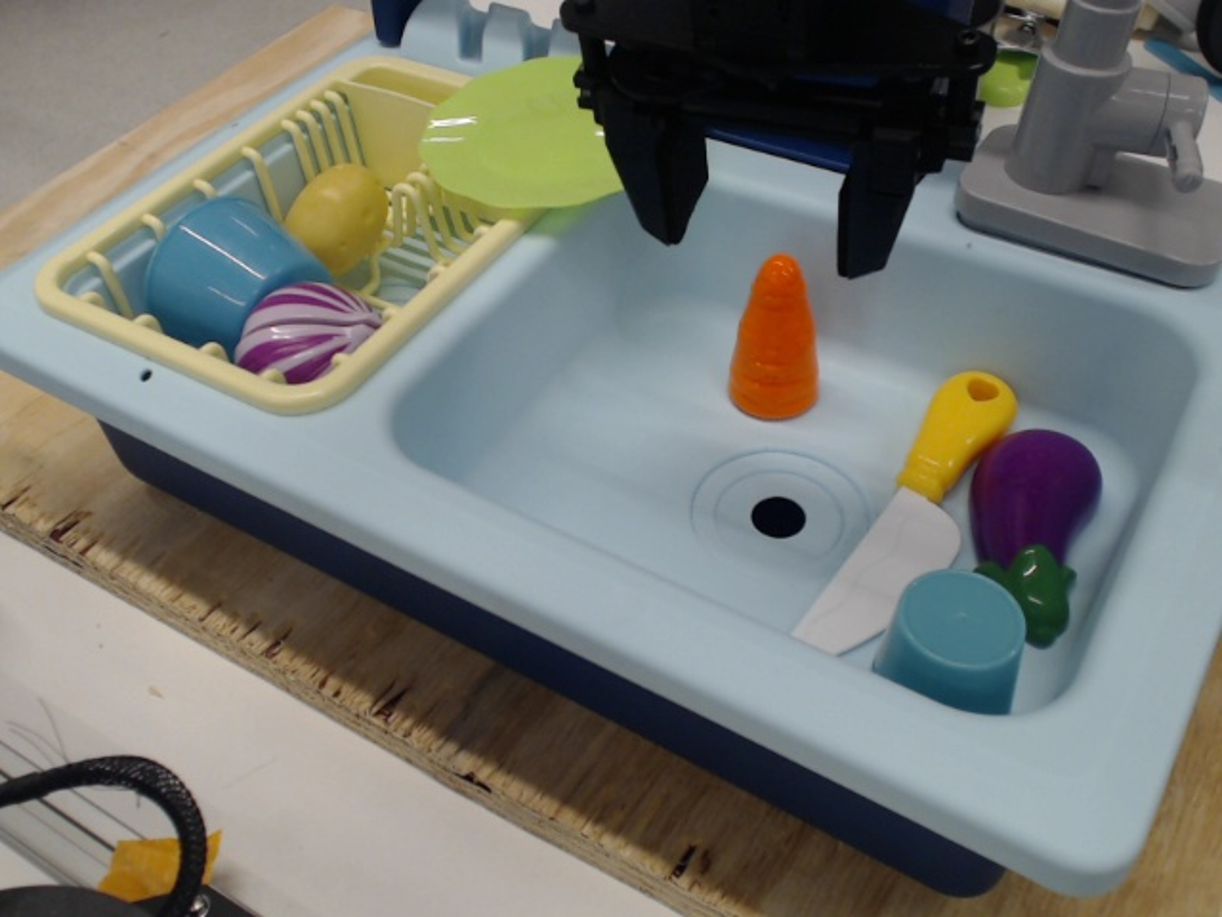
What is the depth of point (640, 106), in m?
0.284
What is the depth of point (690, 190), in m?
0.323
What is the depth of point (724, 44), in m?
0.258
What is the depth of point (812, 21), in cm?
25.2
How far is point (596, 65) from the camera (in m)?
0.291
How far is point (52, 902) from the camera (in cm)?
26.5
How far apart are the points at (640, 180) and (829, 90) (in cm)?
5.4
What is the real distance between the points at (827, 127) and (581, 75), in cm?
6.5
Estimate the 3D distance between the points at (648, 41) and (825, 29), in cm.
4.0
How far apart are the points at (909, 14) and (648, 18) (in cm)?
6.0
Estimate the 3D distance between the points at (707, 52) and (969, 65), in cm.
5.7
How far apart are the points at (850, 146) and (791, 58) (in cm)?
2.7
